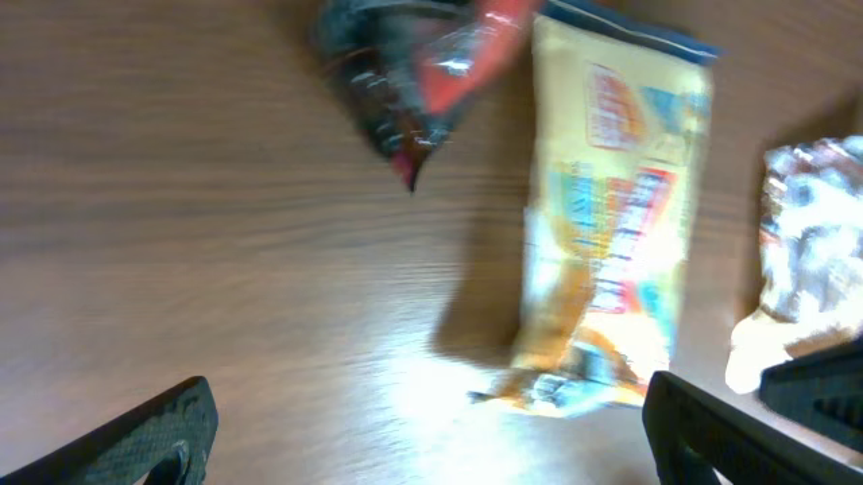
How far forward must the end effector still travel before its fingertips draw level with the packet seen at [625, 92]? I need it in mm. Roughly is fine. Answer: 161mm.
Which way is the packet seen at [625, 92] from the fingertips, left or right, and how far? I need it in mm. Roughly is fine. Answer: Right by 97mm.
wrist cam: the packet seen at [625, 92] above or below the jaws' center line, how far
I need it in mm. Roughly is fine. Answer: Up by 44mm.
